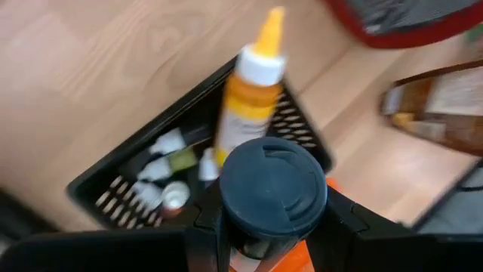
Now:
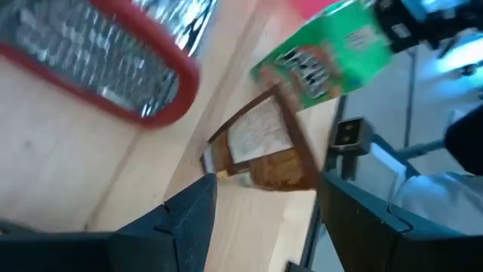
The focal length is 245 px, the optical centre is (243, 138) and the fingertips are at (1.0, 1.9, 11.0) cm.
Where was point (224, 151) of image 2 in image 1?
[421, 96]
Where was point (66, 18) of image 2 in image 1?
out of view
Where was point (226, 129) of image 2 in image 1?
[436, 76]
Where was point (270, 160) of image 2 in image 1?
[480, 122]
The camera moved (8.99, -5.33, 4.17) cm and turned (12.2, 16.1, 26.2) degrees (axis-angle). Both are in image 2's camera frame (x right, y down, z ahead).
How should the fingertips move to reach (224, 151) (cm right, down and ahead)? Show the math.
Match in image 1: (421, 96)
Lens distortion: small
With the camera's turn undone = (421, 96) rotated by (-12.2, -16.1, -26.2) degrees = (310, 101)
Shift in x = 310 − 224 = 86 px
Pixels from centre = 310 − 243 = 67 px
Depth = (focal length × move right − pixels from centre × move ahead) / shift = (245 × 8.99 − 67 × 4.17) / 86 = (2202.55 − 279.39) / 86 = 1923.16 / 86 = 22.4 cm
Right of the camera = (x − centre x) × depth / focal length = (224 − 243) × 22.4 / 245 = -1.7 cm
Down from the camera = (y − centre y) × depth / focal length = (151 − 138) × 22.4 / 245 = 1.2 cm
From the fingertips = (right, down, depth) − fingertips = (-1.7, 1.2, 22.4) − (1.0, 1.9, 11.0) = (-2.7, -0.7, 11.4) cm
If I closed now, would that point be between the fingertips? no
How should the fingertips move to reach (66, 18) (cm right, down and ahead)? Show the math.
Match in image 1: out of view, so can't triangulate
Depth ≈ 19.8 cm
Right of the camera ≈ -14.5 cm
Down from the camera ≈ -9.8 cm
From the fingertips = (right, down, depth) − fingertips = (-14.5, -9.8, 19.8) − (1.0, 1.9, 11.0) = (-15.5, -11.7, 8.8) cm
If I closed now, would that point be between the fingertips? no
